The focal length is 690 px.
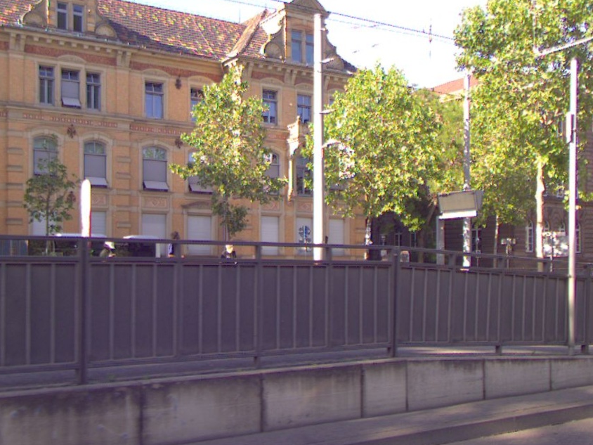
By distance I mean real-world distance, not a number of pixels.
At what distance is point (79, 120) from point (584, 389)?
37476 mm

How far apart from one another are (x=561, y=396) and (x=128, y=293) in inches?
172

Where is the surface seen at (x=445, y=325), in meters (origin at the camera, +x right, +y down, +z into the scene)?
(1.37, 0.93, 6.62)

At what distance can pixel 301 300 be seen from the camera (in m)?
5.66

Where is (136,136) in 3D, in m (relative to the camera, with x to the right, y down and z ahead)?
(-10.04, -5.21, 42.63)

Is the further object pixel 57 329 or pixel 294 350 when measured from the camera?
pixel 294 350

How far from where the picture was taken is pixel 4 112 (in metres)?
37.8

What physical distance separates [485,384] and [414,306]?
3.44 feet

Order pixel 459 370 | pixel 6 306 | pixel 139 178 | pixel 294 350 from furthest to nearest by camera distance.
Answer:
pixel 139 178 → pixel 459 370 → pixel 294 350 → pixel 6 306

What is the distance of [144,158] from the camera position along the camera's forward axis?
43.2m

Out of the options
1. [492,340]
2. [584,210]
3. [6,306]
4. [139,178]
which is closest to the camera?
[6,306]

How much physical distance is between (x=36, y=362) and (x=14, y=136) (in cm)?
3702

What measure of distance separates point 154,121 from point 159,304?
39.8 metres

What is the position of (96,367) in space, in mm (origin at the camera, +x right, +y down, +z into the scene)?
(-1467, 1020, 4913)

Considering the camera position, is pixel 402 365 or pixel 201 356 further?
pixel 402 365

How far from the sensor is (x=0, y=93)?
124 feet

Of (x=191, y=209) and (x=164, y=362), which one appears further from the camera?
(x=191, y=209)

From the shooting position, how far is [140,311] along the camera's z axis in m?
4.83

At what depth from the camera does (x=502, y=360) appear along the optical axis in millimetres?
6866

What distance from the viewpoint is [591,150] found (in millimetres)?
69935

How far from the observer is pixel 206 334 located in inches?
201

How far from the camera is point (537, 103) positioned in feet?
86.8

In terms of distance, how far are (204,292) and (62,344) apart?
1.13 m
